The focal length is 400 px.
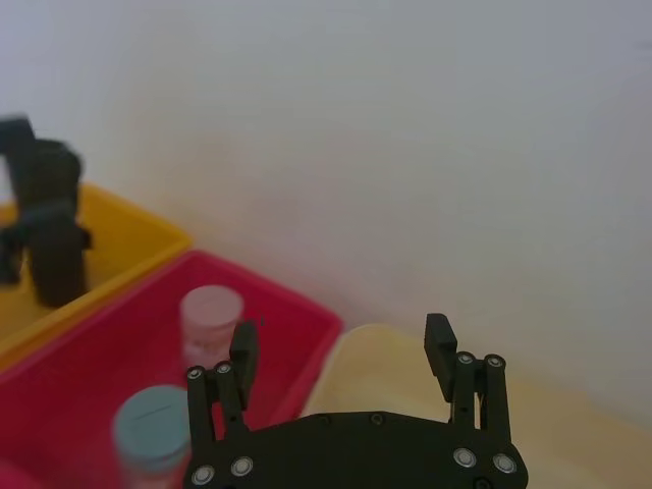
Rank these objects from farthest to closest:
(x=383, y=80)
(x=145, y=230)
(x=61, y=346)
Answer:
(x=145, y=230), (x=383, y=80), (x=61, y=346)

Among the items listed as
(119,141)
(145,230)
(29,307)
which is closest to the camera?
(29,307)

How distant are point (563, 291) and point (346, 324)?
0.23 meters

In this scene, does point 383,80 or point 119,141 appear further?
point 119,141

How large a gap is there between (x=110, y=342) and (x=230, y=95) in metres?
0.26

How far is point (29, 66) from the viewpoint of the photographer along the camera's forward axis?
1.611ft

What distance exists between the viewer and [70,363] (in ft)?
1.00

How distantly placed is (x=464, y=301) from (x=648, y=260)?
151 mm

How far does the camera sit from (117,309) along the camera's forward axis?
33.3 cm

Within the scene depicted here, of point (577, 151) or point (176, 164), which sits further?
point (176, 164)

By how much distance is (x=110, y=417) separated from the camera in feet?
1.06

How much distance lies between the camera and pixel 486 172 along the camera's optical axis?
0.34 metres

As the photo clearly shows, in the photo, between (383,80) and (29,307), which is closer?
(383,80)

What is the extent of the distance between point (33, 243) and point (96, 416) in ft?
0.53

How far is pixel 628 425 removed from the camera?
34.2cm

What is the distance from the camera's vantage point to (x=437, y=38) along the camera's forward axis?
1.002ft

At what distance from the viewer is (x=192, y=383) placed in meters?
0.14

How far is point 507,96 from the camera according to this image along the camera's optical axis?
30.6cm

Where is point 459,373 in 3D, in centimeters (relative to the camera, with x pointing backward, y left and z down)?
(-14.5, -5.0, 4.7)

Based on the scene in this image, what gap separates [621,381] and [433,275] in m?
0.20

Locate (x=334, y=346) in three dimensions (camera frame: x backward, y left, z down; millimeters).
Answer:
(-353, -10, 90)

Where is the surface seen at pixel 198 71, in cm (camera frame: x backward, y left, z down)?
(-39.9, 12.5, -17.3)

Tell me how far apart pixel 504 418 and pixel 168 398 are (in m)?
0.21
